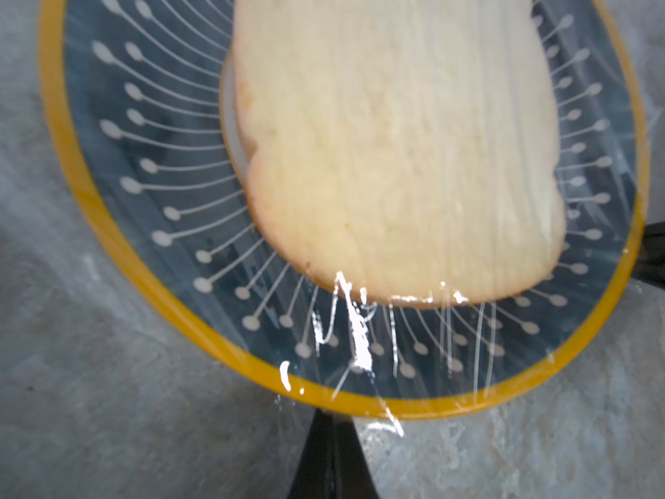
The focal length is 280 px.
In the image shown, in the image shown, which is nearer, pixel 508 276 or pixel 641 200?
pixel 508 276

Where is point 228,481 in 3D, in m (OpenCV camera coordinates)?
(-0.033, 0.070, 0.088)

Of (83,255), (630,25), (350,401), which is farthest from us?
(630,25)

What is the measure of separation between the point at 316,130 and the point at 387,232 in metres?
0.035

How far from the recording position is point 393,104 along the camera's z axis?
0.087 m

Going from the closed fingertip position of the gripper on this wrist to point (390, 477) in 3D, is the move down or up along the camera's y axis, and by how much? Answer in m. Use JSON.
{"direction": "down", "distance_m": 0.025}

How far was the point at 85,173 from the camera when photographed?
0.238 feet

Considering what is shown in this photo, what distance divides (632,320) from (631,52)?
6.30 inches

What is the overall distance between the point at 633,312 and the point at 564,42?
0.127 metres

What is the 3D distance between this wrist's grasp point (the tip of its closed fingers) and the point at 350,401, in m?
0.031

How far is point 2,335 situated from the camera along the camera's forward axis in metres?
0.083

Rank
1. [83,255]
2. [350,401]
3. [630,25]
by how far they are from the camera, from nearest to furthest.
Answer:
[350,401] → [83,255] → [630,25]

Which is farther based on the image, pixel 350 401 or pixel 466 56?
pixel 466 56

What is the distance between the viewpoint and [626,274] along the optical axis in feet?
0.338

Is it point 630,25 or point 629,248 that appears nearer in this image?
point 629,248

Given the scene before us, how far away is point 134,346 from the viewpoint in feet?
0.294

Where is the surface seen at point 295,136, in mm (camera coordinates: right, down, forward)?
(-11, -31, 82)

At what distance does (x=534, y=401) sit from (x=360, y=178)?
119mm

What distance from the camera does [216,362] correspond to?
0.307 ft

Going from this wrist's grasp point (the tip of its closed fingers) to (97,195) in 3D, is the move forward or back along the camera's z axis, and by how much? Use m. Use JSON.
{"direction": "back", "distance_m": 0.023}

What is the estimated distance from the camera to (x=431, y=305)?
79 mm

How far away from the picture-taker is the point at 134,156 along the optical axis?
0.079 m

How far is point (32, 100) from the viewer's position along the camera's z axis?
9.5cm

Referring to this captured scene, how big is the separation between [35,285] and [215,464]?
77mm

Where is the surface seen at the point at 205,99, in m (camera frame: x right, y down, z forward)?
(-0.043, -0.048, 0.095)

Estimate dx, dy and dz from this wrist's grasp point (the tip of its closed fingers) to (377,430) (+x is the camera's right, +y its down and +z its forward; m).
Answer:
(0.016, 0.010, 0.006)

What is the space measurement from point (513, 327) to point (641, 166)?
94mm
